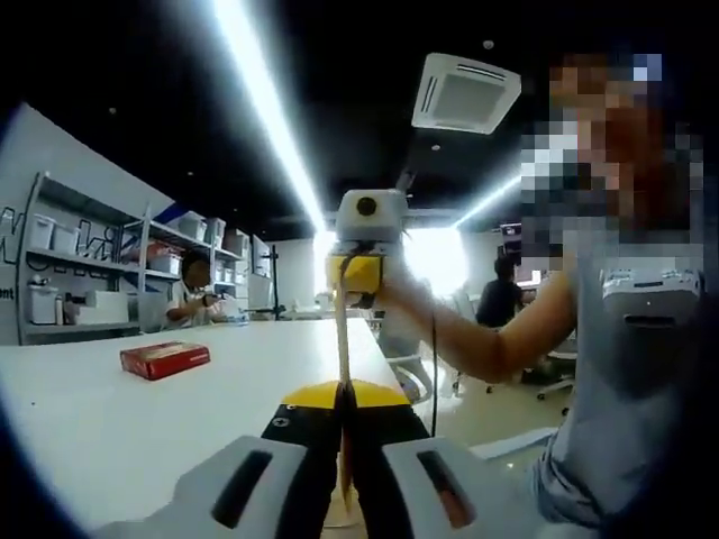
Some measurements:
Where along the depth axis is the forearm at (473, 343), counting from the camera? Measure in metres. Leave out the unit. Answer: 0.34
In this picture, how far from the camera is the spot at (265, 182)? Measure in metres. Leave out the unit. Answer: 3.39
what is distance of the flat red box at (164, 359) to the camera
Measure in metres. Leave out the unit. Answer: 0.41
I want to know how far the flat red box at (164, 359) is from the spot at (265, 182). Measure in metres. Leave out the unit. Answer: 3.53
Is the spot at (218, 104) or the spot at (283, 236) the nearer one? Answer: spot at (218, 104)
